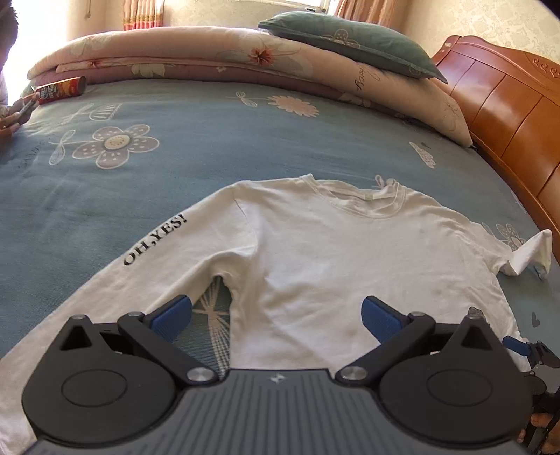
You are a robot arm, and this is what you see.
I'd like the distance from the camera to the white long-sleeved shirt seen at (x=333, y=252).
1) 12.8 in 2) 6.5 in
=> 1)
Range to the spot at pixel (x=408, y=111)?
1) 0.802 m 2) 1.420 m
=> 1)
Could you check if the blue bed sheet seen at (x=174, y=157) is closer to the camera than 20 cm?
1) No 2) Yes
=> 1)
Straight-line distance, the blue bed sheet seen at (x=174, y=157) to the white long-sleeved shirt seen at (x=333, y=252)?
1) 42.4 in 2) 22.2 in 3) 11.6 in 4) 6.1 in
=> 3)
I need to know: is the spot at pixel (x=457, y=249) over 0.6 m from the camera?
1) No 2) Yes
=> 1)
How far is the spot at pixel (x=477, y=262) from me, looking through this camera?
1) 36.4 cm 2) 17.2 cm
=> 1)
